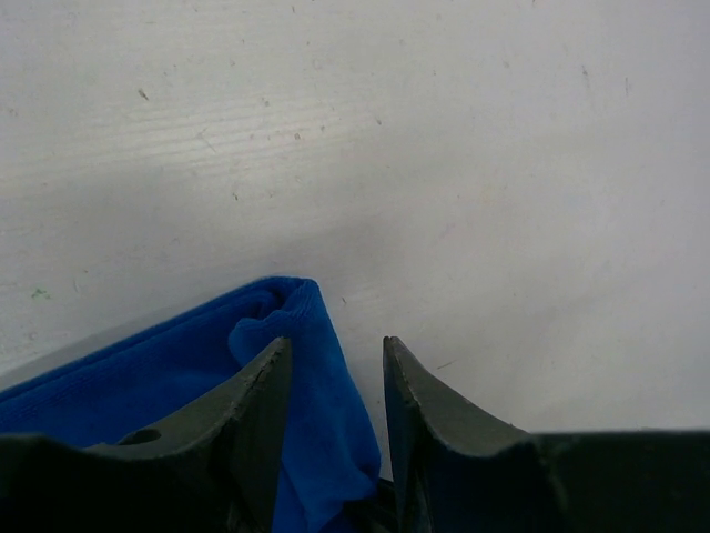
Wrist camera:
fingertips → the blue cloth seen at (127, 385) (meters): 0.10
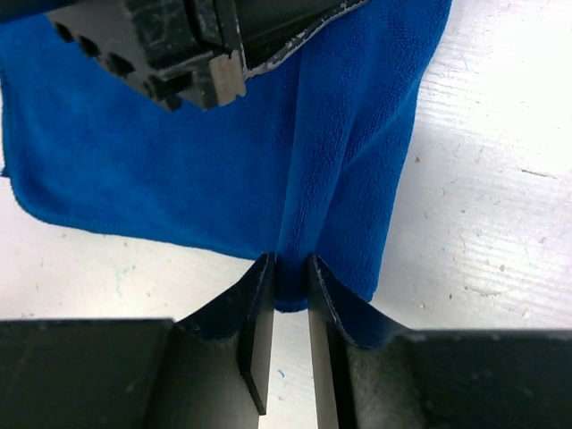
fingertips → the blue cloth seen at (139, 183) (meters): 0.10
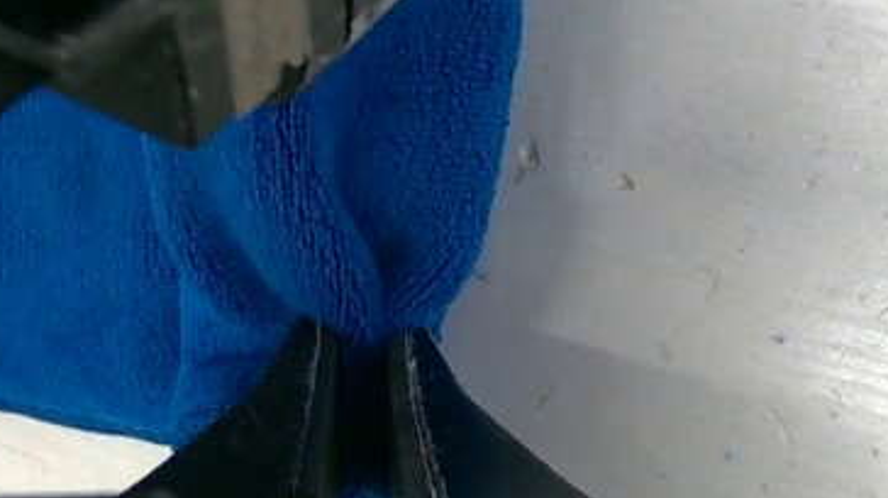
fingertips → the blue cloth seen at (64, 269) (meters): 0.06
